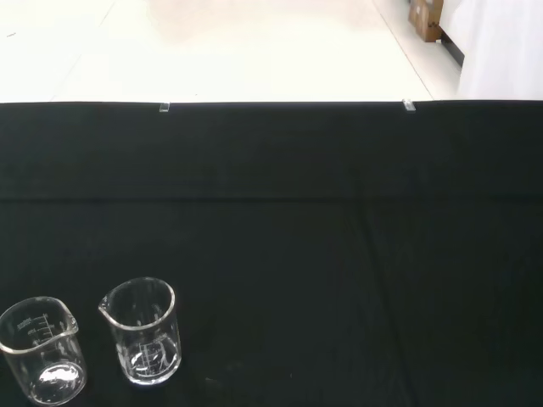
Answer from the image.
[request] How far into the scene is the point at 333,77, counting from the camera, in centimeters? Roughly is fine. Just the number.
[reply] 239
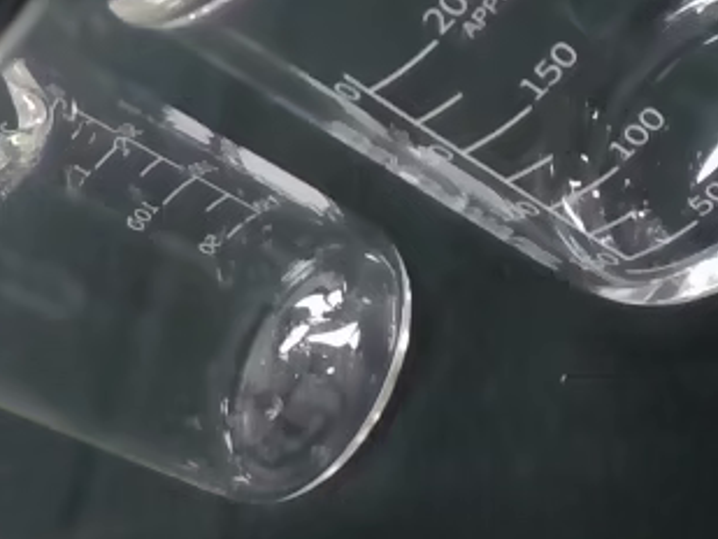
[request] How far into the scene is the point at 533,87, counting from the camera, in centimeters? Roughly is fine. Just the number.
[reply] 18
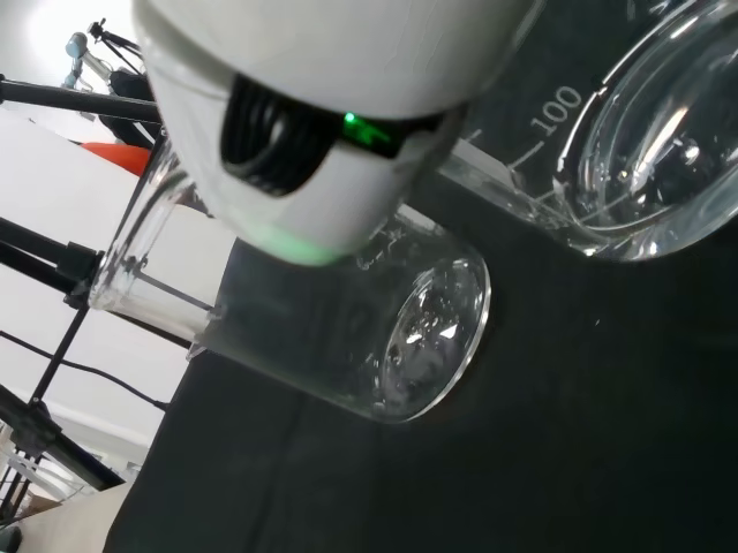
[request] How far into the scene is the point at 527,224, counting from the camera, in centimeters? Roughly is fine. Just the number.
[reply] 20
